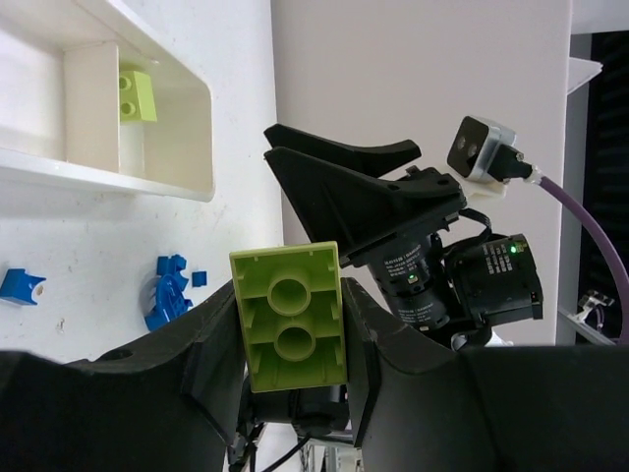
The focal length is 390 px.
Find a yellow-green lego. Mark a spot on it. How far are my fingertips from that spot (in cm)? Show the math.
Where the fingertips would meet: at (301, 283), depth ≈ 14.9 cm
Yellow-green lego: at (134, 84), depth ≈ 25.2 cm
Ahead = object depth − fingertip depth = 25.2 − 14.9 = 10.3 cm
Right of the fingertips ≈ -11.5 cm
Down from the fingertips ≈ -12.0 cm
Straight-line distance = √(ahead² + right² + down²) = √(10.3² + (-11.5)² + (-12.0)²) = 19.6 cm
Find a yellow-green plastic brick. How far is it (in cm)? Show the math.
Pixel: (287, 287)
Edge pixels: (283, 247), (297, 387)
Size in pixels = √((297 − 283)² + (387 − 247)²) = 141 px
Physical size ≈ 4.5 cm
Depth = focal length × physical size ÷ size in pixels = 390 × 4.5 ÷ 141 = 12.4 cm
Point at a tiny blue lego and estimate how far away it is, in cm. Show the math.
Pixel: (18, 284)
Edge pixels: (15, 303), (26, 273)
Size in pixels = √((26 − 15)² + (303 − 273)²) = 32 px
Physical size ≈ 1.6 cm
Depth = focal length × physical size ÷ size in pixels = 390 × 1.6 ÷ 32 = 19.5 cm
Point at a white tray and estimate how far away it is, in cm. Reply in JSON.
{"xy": [64, 138], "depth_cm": 23.2}
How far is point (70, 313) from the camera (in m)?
0.241
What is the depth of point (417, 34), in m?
0.710
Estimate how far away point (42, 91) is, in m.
0.218
